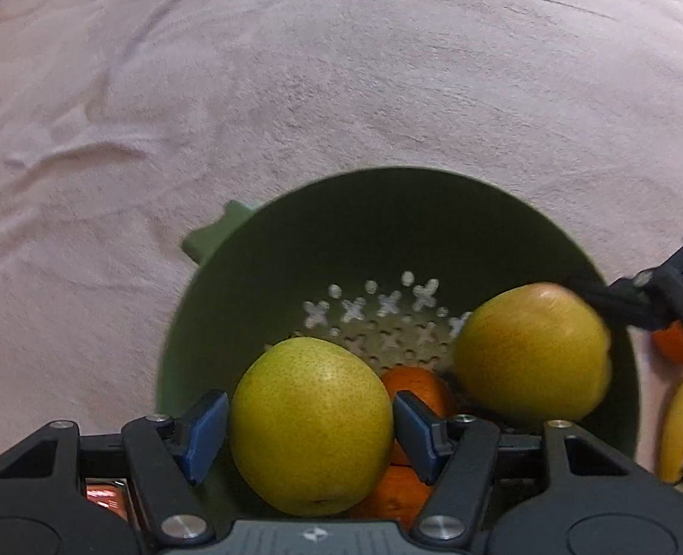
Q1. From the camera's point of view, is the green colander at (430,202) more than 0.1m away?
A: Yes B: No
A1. A

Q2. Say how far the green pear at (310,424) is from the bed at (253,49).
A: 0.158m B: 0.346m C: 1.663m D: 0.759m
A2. B

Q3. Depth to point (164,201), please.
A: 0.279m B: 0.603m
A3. A

